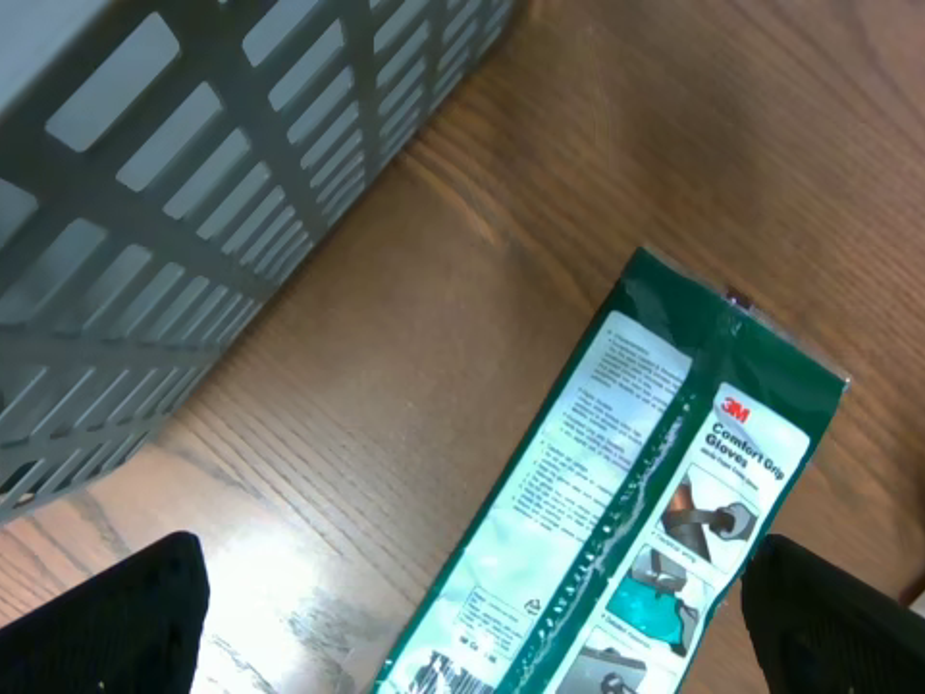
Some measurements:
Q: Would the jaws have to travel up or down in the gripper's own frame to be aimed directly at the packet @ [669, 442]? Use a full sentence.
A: For pointing at the packet @ [669, 442], the required vertical shift in gripper coordinates is down.
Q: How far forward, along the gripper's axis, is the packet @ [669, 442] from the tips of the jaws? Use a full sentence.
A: Counting only the direction the gripper points, the packet @ [669, 442] is ahead of the jaw tips by 0.202 meters.
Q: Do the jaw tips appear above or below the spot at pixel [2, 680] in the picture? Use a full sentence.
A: In the picture, the jaw tips are above the spot at pixel [2, 680].
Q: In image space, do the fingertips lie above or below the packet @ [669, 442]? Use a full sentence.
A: In the image, the fingertips are below the packet @ [669, 442].
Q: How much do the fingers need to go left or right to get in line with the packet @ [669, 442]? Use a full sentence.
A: The lateral offset of the packet @ [669, 442] from the gripper fingertips is 0.104 meters to the right.
